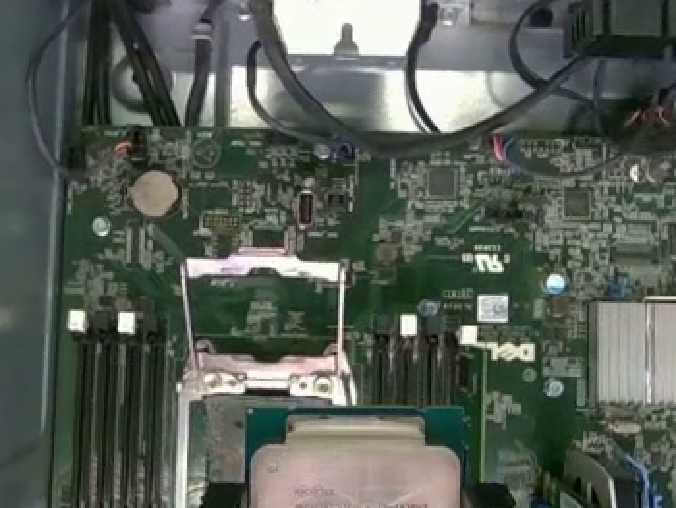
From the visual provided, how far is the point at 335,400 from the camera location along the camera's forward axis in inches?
12.67

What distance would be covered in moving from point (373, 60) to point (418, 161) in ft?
0.266

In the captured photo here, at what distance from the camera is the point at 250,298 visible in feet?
1.074

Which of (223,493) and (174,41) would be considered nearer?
(223,493)

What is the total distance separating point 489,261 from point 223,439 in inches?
5.31

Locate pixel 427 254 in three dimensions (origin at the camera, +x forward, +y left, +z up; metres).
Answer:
(0.330, -0.038, 0.000)

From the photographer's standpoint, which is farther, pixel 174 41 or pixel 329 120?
pixel 174 41

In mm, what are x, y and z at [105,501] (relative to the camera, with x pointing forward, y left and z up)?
(322, 98, -103)

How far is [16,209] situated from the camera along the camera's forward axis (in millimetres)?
282

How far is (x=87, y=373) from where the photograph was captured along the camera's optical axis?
1.054 feet

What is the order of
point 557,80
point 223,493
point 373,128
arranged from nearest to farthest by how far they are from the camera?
1. point 223,493
2. point 557,80
3. point 373,128

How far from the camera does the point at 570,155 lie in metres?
0.332

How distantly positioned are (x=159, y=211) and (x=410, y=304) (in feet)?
0.372

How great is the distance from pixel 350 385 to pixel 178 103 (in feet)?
0.485

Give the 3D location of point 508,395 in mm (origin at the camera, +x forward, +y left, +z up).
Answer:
(328, -72, -59)

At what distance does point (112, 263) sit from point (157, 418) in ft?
0.224

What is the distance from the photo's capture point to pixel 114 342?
32.1cm

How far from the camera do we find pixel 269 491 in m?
0.154

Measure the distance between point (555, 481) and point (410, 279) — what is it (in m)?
0.099

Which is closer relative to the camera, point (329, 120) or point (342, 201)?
point (329, 120)

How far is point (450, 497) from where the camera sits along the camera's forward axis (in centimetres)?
15.5

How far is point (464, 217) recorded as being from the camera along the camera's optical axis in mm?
330

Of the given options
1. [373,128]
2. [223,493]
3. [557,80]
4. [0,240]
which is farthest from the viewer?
[373,128]
